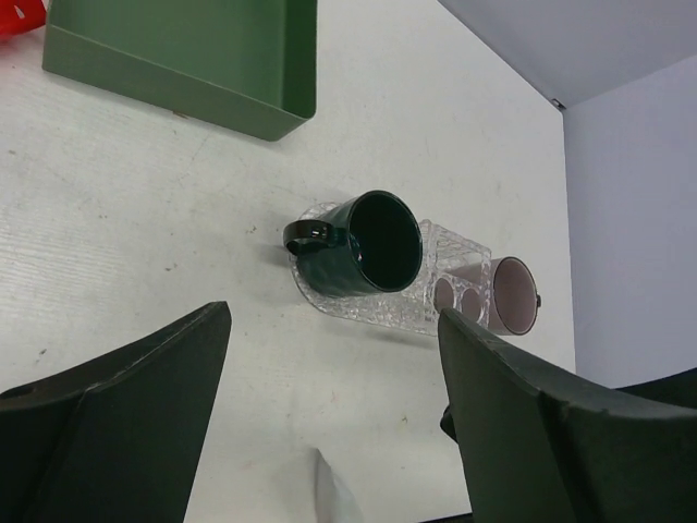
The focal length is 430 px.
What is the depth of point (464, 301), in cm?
43.1
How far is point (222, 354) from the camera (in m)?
0.145
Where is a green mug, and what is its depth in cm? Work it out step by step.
Pixel: (368, 245)
Endpoints: (301, 275), (419, 227)
Span in the image = √((419 - 301)² + (275 - 227)²) = 127 px
Physical span ≈ 11.6 cm
Depth = focal length · physical span / span in the image = 430 · 11.6 / 127 = 39.3 cm
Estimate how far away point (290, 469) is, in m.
0.373
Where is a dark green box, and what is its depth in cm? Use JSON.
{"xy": [231, 64], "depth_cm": 39.3}
